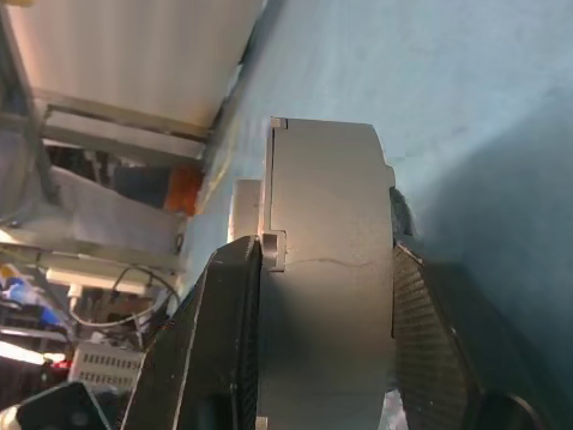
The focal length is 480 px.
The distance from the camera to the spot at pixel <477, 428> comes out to 0.063 metres.
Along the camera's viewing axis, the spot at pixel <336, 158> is 0.102 metres out.
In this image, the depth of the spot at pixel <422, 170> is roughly 0.192 metres.
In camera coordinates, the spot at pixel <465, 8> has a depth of 0.183 metres.
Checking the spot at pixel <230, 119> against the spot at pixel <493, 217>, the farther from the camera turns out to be the spot at pixel <230, 119>.
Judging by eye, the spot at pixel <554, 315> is 0.118 metres from the camera.
